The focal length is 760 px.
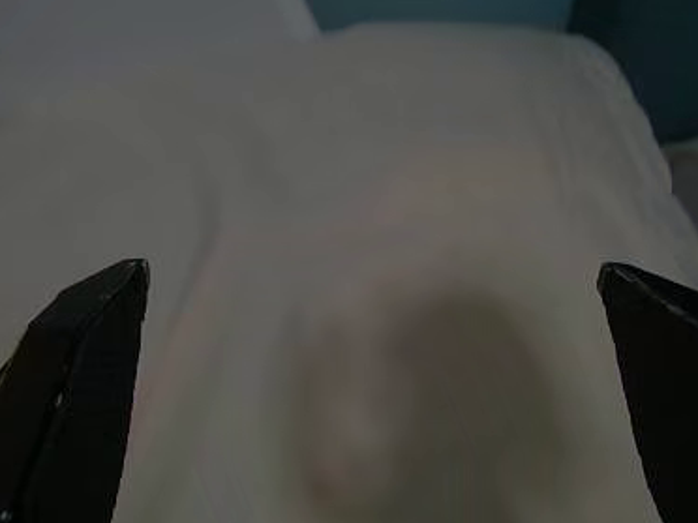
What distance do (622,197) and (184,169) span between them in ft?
0.678

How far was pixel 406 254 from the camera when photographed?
0.336 metres

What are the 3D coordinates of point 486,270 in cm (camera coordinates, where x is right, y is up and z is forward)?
(5.8, -0.3, 33.1)

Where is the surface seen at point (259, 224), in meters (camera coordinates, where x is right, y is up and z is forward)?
(-0.041, 0.017, 0.346)

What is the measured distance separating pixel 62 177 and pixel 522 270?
22.0 cm

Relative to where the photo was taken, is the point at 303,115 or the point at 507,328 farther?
the point at 303,115

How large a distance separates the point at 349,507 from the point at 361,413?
0.113 feet

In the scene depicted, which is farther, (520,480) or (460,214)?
(460,214)

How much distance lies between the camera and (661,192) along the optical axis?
0.365m

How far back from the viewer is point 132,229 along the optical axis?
346mm

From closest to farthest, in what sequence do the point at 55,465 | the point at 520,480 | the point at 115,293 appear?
the point at 55,465
the point at 115,293
the point at 520,480

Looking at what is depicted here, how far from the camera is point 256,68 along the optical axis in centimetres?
42.3

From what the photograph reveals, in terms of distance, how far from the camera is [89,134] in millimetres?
384

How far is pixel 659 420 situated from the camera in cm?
9.8

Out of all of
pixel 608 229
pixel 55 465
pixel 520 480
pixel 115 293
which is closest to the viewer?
pixel 55 465

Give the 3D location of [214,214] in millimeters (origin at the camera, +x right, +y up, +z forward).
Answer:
(-62, 22, 351)

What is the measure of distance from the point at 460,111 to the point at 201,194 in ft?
0.455

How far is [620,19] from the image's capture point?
0.499 metres

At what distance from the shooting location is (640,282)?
10.4 centimetres

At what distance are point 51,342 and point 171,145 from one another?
0.309 metres

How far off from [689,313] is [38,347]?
7.4 centimetres

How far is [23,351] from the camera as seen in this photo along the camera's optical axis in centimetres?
8.2
